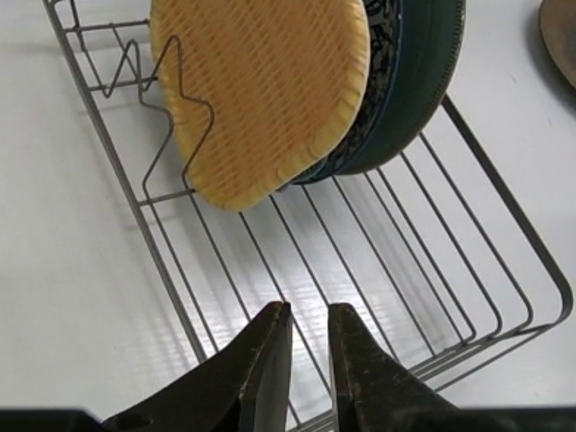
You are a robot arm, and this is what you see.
The depth of point x=52, y=153 is 45.2 cm.
The depth of point x=307, y=350 is 42.1 cm.
The depth of point x=434, y=318 is 46.7 cm.
The depth of point x=497, y=60 is 66.2 cm.
The depth of point x=409, y=109 is 37.3 cm.
The depth of point x=206, y=165 is 42.2 cm.
Looking through the camera, point x=398, y=265 is about 48.2 cm away.
